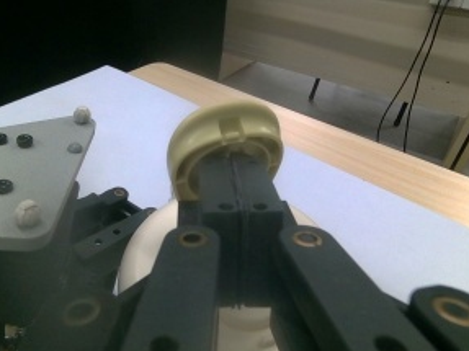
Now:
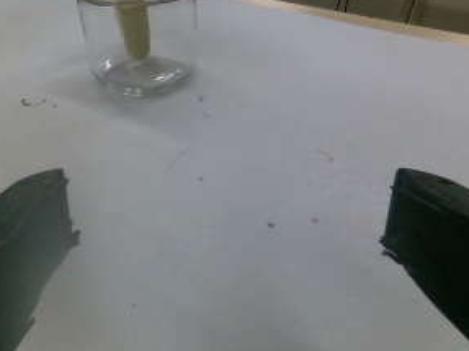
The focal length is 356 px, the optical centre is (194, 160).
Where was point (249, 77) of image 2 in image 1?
out of view
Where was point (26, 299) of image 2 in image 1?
on the gripper
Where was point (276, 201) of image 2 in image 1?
out of view
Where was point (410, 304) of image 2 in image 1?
out of view
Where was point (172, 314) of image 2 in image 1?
out of view
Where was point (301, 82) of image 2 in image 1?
out of view
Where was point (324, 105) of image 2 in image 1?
out of view
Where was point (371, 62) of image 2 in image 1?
out of view
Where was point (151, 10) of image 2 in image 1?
out of view
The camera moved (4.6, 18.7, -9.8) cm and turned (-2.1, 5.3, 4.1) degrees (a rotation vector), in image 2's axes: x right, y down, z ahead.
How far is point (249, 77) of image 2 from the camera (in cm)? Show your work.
Match in image 1: out of view, so can't triangulate
Depth ≈ 28.8 cm
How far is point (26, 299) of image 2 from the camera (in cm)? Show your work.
Match in image 1: it moves with the camera, so can't triangulate
Depth ≈ 7.1 cm
